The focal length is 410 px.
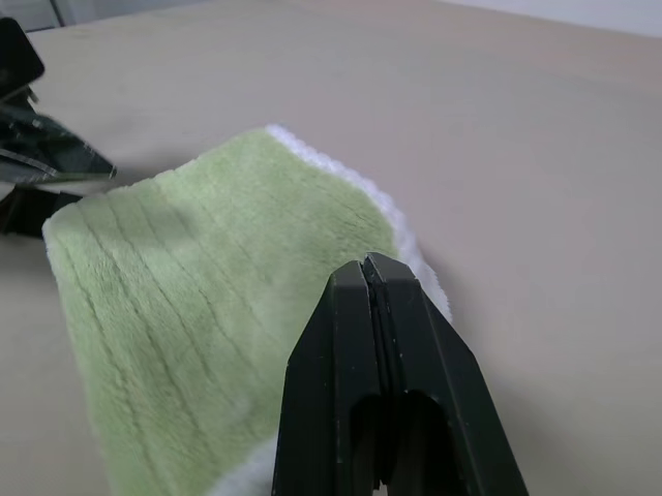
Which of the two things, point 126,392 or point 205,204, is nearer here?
point 126,392

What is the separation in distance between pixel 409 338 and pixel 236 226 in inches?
4.45

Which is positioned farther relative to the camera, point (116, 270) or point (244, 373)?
point (116, 270)

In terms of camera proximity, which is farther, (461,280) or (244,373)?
(461,280)

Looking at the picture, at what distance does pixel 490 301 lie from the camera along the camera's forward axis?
0.525 feet

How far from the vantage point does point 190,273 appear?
15.0cm

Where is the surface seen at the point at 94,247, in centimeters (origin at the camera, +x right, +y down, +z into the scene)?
(-9.8, 0.0, 17.2)

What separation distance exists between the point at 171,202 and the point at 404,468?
0.524 ft

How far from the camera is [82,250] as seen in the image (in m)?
0.173

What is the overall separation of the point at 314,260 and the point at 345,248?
0.011 meters

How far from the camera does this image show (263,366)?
0.113m

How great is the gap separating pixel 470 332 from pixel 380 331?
0.307ft

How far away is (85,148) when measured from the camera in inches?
6.44

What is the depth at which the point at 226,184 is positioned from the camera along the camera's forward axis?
186 mm

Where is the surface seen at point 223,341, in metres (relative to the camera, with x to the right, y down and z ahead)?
(-0.030, 0.028, 0.122)

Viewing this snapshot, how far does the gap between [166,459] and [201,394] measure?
0.017 m

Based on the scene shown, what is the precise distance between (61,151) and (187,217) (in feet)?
0.178

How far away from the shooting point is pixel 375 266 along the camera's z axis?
8.2 centimetres

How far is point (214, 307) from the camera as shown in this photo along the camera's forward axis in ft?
0.440

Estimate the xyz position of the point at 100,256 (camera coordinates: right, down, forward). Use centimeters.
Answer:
(-9.2, 0.4, 16.5)

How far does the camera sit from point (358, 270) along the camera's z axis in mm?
84
